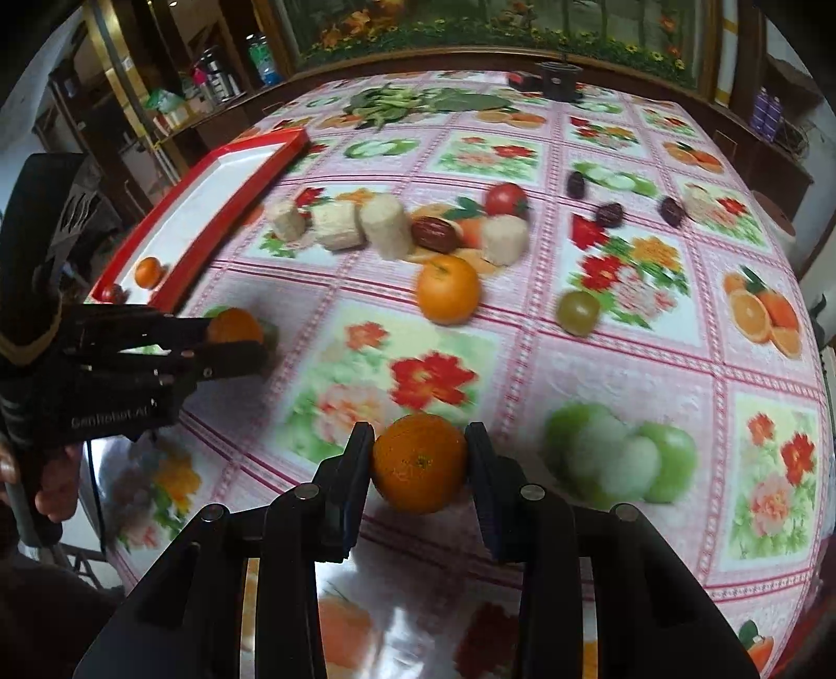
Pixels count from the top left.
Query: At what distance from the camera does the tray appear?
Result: around 0.294 meters
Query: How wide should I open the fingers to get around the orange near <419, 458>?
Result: around 0.031 meters
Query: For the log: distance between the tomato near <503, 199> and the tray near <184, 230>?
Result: around 0.355 meters
